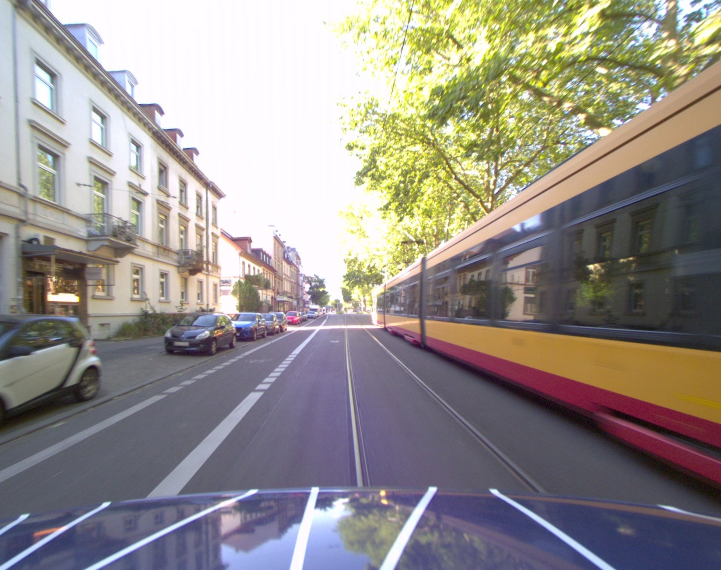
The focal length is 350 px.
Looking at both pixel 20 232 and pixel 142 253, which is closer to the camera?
pixel 20 232

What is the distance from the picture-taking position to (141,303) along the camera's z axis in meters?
17.7

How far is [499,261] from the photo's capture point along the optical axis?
6243mm

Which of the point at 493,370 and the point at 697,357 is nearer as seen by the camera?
the point at 697,357

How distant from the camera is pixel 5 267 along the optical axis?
9.79 metres

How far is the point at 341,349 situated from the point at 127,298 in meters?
11.5

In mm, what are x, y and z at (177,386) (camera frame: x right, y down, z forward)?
(-4359, 2378, 7540)

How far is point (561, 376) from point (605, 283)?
4.14 feet

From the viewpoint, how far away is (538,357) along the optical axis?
4.86 meters

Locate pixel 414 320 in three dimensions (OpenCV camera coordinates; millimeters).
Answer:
(1850, 1339, 12858)

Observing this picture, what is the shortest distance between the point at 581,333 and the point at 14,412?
735 cm

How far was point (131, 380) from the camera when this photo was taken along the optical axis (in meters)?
7.63

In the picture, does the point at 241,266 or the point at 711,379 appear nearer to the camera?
the point at 711,379

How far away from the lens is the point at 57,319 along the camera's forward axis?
39.6ft

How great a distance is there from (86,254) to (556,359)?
1696cm

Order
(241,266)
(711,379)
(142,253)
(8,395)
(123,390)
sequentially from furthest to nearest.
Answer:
(241,266) → (142,253) → (123,390) → (8,395) → (711,379)

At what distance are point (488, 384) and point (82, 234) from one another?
16.1 metres

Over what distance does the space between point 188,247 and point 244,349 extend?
12996 mm

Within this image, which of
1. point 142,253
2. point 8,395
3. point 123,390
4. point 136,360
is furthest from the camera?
point 142,253

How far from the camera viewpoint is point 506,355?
5767 mm

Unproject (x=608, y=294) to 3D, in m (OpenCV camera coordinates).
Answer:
(2.37, 0.12, 3.76)

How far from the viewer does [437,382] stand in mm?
8002

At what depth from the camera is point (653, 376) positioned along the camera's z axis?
3.18 metres
